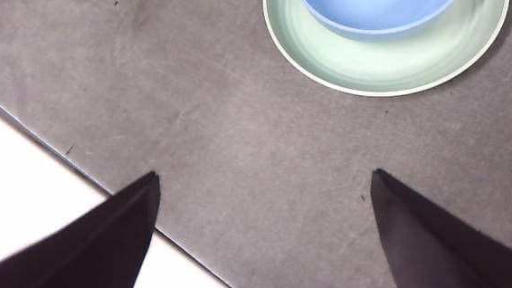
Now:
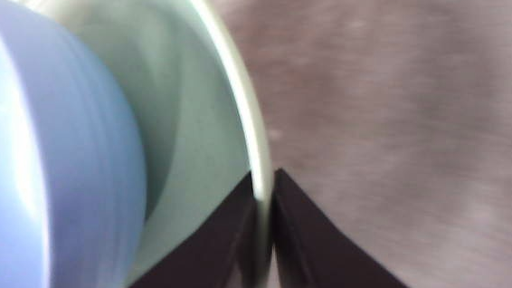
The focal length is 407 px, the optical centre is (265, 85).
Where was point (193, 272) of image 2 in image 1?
on the gripper
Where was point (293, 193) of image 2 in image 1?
on the gripper
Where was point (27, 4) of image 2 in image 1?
out of view
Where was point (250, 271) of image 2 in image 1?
on the gripper
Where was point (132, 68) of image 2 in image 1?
out of view
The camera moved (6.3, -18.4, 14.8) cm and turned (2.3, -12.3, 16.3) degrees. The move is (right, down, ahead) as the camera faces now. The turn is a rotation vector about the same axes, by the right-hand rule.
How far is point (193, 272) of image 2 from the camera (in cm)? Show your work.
Same point in image 1: it moves with the camera, so can't triangulate
Depth ≈ 7.2 cm
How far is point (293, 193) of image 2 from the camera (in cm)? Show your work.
Same point in image 1: it moves with the camera, so can't triangulate
Depth ≈ 10.4 cm
